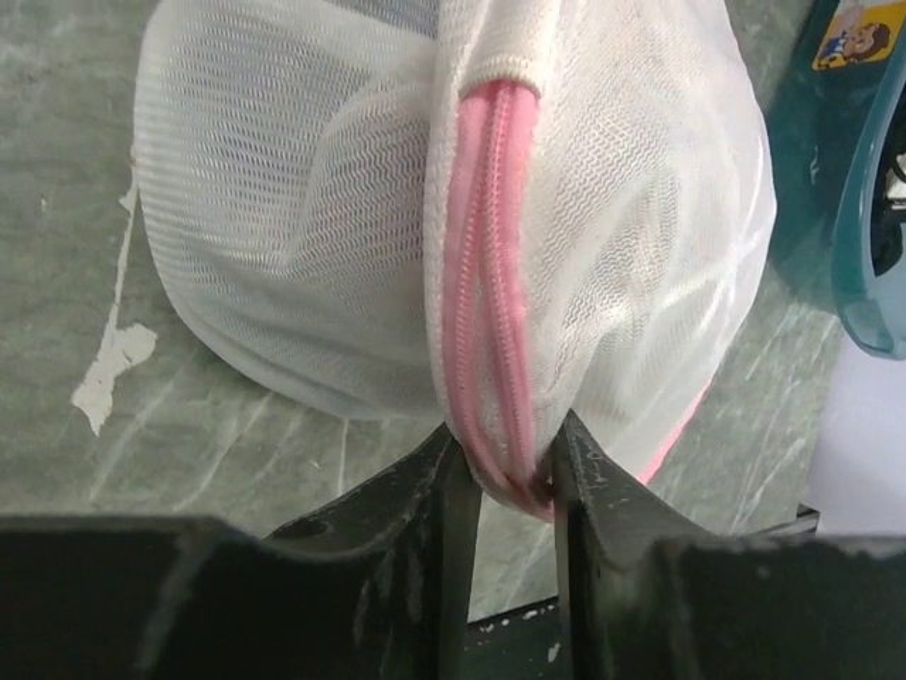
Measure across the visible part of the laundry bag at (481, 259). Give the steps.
Real size ≈ 16.1 cm
Endpoints: (155, 259), (763, 259)
Size in pixels = 763 - 155 = 608 px
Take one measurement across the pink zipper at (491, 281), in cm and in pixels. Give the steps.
Real size ≈ 7.5 cm
Endpoints: (484, 84), (499, 493)
Size in pixels = √((499 - 484)² + (493 - 84)²) = 409 px
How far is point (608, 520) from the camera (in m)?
0.079
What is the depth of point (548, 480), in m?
0.122
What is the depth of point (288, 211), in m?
0.131
